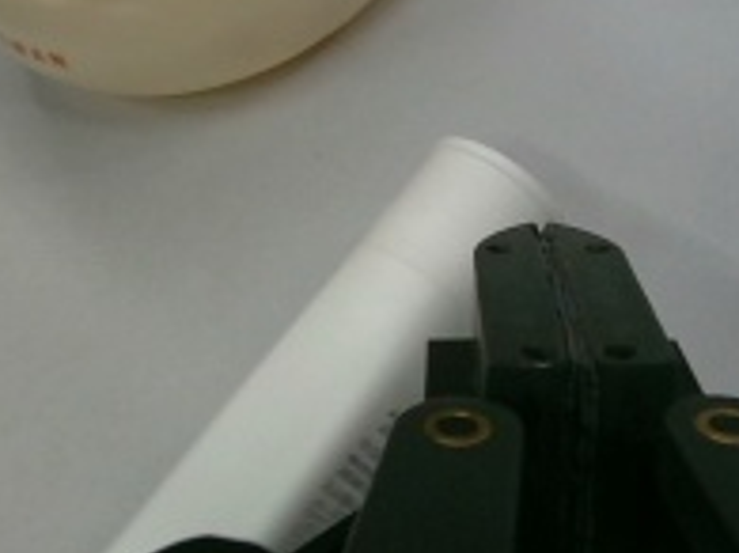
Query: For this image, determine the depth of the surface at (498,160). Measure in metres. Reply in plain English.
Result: From the viewpoint of this photo, the surface at (498,160) is 0.126 metres away.
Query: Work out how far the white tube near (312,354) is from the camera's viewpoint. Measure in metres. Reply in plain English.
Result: Relative to the camera, the white tube near (312,354) sits at a depth of 0.107 metres.
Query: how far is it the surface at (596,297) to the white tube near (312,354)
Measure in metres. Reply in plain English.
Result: The 3D distance between the surface at (596,297) and the white tube near (312,354) comes to 0.039 metres.
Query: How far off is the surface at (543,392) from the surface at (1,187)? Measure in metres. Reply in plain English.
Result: The Euclidean distance from the surface at (1,187) to the surface at (543,392) measures 0.137 metres.
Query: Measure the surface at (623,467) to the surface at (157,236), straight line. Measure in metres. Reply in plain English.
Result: The 3D distance between the surface at (623,467) and the surface at (157,236) comes to 0.106 metres.
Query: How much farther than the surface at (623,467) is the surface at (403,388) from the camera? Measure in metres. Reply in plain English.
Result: The depth of the surface at (403,388) exceeds that of the surface at (623,467) by 0.027 metres.
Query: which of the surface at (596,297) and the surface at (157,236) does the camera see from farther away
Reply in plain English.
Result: Ranking the surface at (596,297) and the surface at (157,236) by depth, the farther comes out as the surface at (157,236).
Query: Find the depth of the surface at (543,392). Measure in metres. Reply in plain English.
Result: The distance from the camera to the surface at (543,392) is 0.075 metres.
